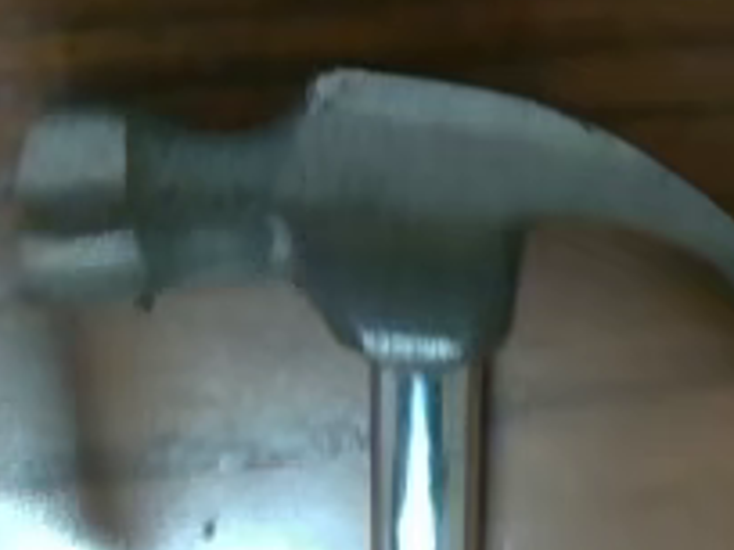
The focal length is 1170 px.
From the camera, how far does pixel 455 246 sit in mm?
97

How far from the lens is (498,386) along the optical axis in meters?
0.111

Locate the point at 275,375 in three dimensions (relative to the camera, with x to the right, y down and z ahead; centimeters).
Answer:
(-0.8, 1.0, 11.1)

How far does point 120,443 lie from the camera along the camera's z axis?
114 millimetres

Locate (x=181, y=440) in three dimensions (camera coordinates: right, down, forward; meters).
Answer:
(-0.017, 0.016, 0.114)

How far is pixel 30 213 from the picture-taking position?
3.94 inches

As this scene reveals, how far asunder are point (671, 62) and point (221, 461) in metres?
0.056

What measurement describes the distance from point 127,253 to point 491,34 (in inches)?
1.41

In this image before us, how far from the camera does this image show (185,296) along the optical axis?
0.110 m

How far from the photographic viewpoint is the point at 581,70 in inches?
4.07

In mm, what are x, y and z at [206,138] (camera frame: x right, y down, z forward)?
(-12, -11, 100)

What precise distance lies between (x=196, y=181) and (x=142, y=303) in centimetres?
1.7

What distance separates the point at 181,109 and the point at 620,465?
0.052 metres

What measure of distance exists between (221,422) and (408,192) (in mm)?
32

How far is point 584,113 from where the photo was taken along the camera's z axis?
104 millimetres

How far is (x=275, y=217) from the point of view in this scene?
98 mm

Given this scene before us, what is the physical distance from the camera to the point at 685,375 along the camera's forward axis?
109 millimetres
